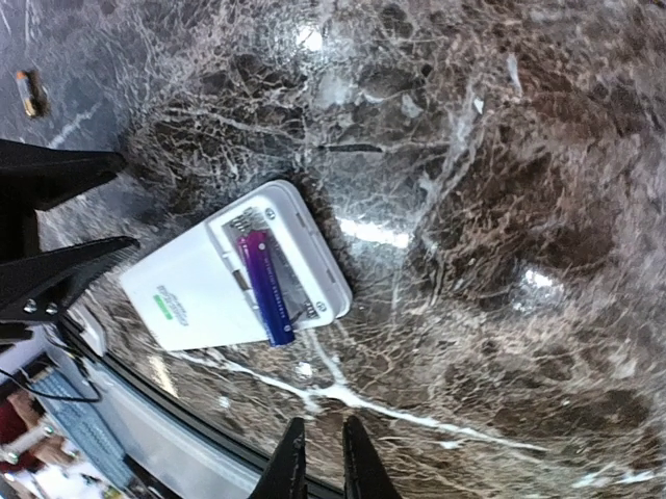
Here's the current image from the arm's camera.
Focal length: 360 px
<question>I'm trying to tell which is farther from the camera, the point at <56, 17> or the point at <597, 332>.</question>
<answer>The point at <56, 17></answer>
<question>Is the point at <116, 163> out past 26 cm from the camera?</question>
<answer>No</answer>
<question>How far does the camera sit from the point at <410, 431> (cm)?</question>
<answer>Approximately 15.3 cm</answer>
<question>The point at <125, 432> — depth (cm)?</question>
<answer>Approximately 51.4 cm</answer>
<question>From the point at <597, 332>, how far is the point at <56, 17> (cm)?</question>
<answer>Approximately 31.2 cm</answer>
<question>What's the camera depth reading for the point at <176, 119> (cm)?</question>
<answer>Approximately 13.4 cm</answer>
